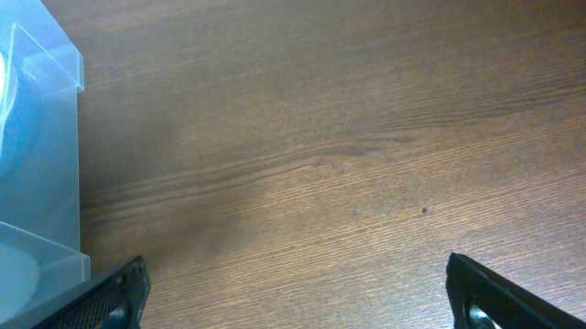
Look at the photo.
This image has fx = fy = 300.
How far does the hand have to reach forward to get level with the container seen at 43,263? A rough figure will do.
11 cm

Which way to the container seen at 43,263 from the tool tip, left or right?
Left

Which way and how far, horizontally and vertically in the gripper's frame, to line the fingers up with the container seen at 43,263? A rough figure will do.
Left 20 cm, down 10 cm

